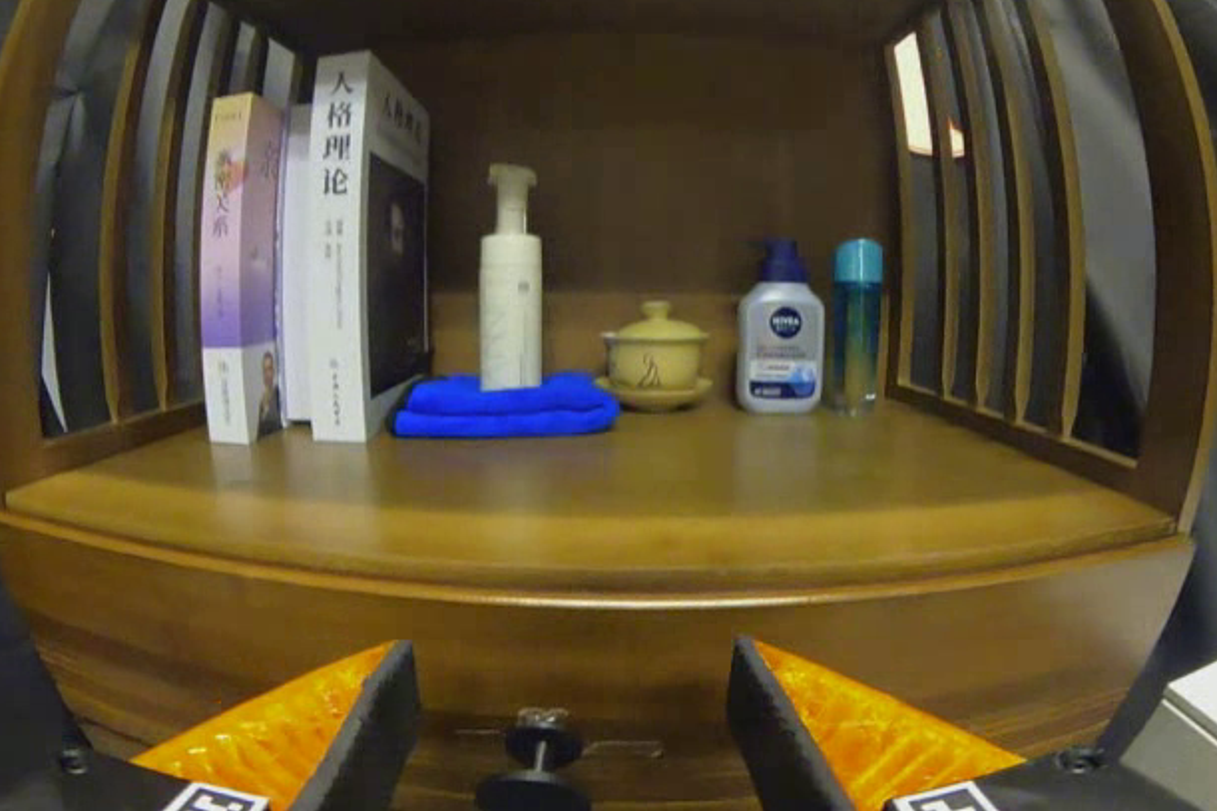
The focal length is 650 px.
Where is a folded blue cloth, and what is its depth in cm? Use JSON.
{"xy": [504, 407], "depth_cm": 37.9}
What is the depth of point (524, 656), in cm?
18.5
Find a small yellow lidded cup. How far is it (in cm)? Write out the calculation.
Location: (658, 359)
Edge pixels: (606, 356), (704, 356)
Span in the image = 704 - 606 = 98 px
Real span ≈ 6.8 cm
Distance = focal length * real span / span in the image = 650 * 6.8 / 98 = 45.1 cm
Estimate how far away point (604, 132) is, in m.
0.514
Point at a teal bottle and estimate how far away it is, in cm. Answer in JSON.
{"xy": [859, 319], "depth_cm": 44.3}
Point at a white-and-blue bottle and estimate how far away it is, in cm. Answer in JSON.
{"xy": [781, 333], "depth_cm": 44.2}
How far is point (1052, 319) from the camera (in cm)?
29.8
